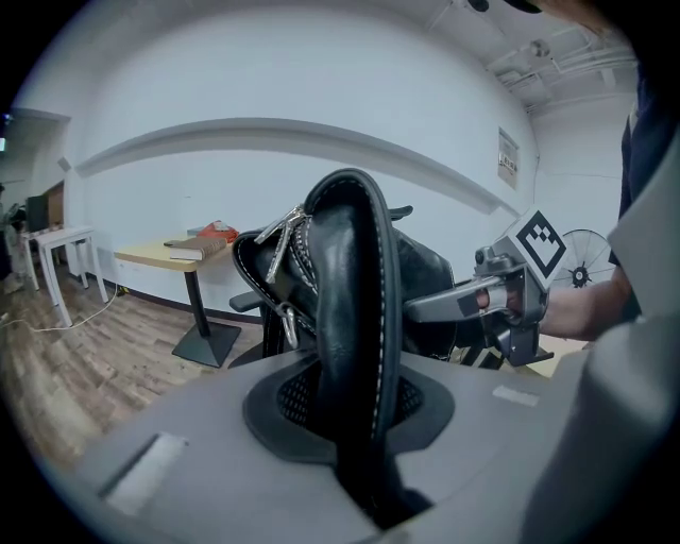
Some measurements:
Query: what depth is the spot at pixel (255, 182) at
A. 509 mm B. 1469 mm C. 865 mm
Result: C. 865 mm
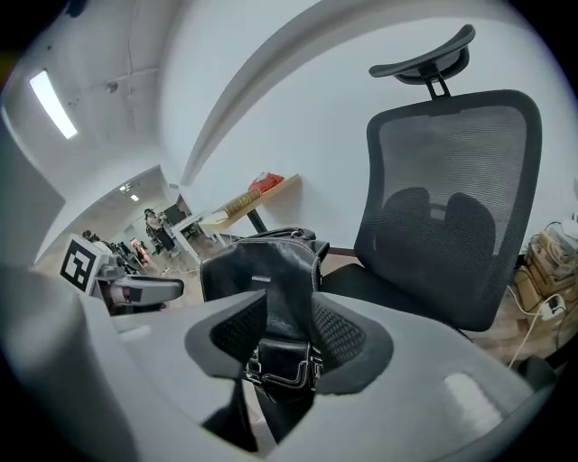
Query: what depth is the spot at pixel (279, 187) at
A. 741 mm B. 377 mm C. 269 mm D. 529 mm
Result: A. 741 mm
